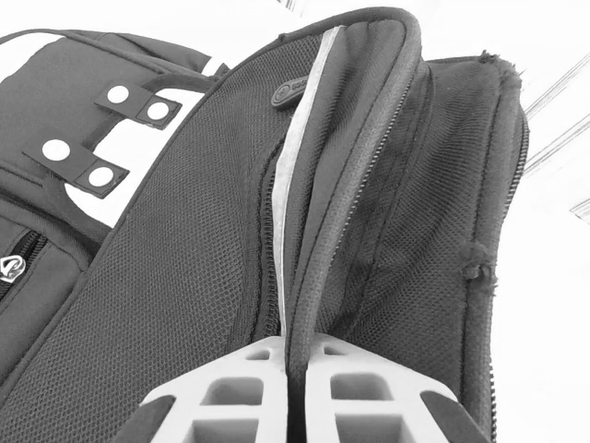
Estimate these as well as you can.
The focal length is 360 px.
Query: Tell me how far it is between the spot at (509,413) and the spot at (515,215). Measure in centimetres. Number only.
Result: 26.8
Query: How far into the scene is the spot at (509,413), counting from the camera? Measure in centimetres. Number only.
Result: 33.2
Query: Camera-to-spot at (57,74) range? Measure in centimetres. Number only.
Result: 28.7
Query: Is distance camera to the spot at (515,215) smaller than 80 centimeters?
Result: yes
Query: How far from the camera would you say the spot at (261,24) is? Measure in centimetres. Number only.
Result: 54.0
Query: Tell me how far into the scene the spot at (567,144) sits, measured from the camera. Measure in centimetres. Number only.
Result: 54.6
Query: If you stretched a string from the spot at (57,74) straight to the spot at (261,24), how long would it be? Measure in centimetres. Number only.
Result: 34.1
